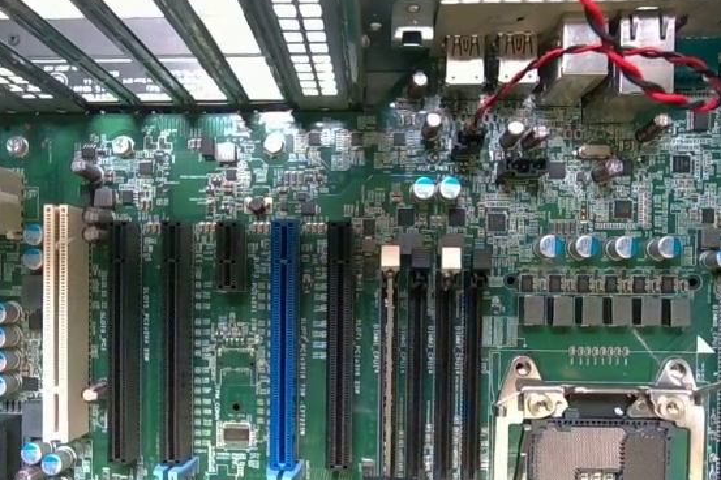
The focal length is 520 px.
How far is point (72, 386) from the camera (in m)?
0.186
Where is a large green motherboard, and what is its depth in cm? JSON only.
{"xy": [432, 308], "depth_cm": 18.9}
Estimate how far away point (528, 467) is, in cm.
18.9
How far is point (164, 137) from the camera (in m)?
0.196
